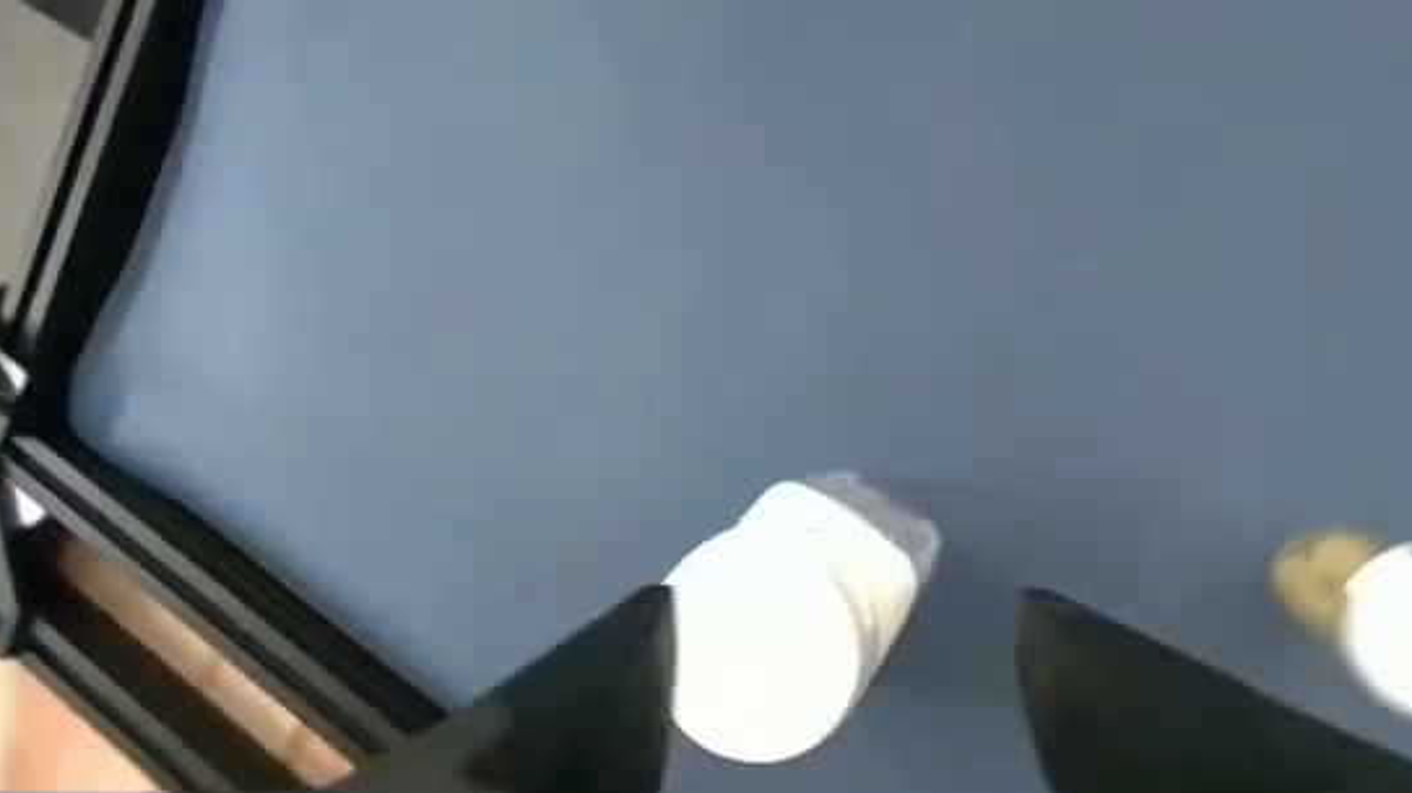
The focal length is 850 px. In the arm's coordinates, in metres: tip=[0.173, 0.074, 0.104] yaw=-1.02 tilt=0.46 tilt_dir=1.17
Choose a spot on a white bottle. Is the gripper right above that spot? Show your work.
White bottle: at (797, 588)
Where the gripper would land: (900, 583)
Gap right in the picture ≈ -0.012 m
Gap up in the picture ≈ 0.001 m
Picture right, in the arm's axes = (cos(yaw), sin(yaw)) = (cos(-1.02), sin(-1.02)) = (0.523, -0.852)
Picture up, in the arm's axes = (-sin(yaw), cos(yaw)) = (0.852, 0.523)
Move = gap right * picture right + gap up * picture up = -0.012 * (0.523, -0.852) + 0.001 * (0.852, 0.523) = (-0.005, 0.011) m
Target = tip + move = (0.173, 0.074) + (-0.005, 0.011) = (0.168, 0.085) m
Distance to move = sqrt((-0.005)^2 + 0.011^2) = 0.012 m
Lined up (within 0.02 m)? 0.012 < 0.02, so yes
